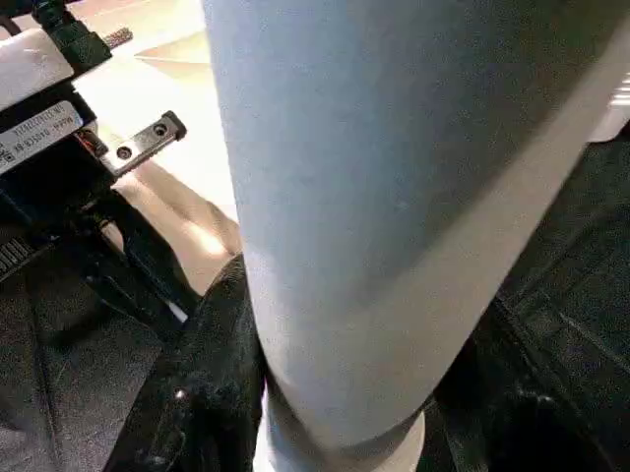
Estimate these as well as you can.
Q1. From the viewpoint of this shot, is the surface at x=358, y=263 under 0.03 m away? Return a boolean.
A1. False

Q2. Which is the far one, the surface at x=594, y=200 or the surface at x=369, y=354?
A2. The surface at x=594, y=200.

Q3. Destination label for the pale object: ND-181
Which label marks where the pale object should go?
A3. ND-181

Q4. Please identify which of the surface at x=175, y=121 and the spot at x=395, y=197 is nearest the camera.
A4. The spot at x=395, y=197.

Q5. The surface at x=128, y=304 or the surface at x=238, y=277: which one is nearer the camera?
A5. The surface at x=238, y=277.

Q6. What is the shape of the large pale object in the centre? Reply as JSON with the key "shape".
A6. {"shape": "tapered cylinder"}

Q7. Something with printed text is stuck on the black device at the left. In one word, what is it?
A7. Label

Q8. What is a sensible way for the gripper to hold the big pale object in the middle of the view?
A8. Gently, from both sides

